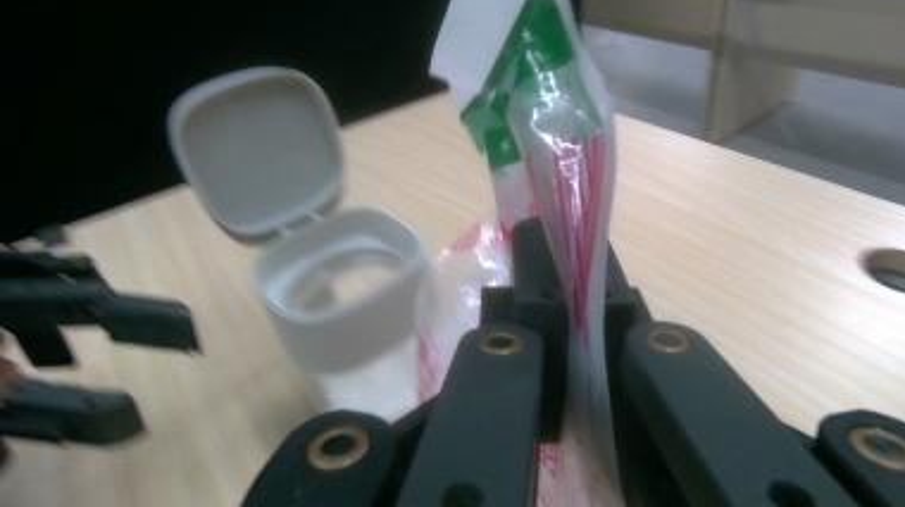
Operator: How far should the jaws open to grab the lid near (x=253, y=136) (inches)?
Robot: 3.0 in.
